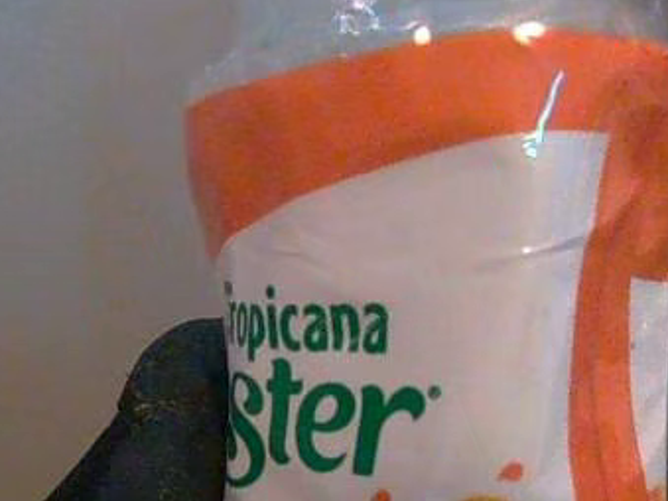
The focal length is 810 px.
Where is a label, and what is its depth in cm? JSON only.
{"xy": [446, 221], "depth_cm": 6.2}
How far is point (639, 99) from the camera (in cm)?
6.3
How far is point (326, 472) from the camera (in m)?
0.065
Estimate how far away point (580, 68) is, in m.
0.061
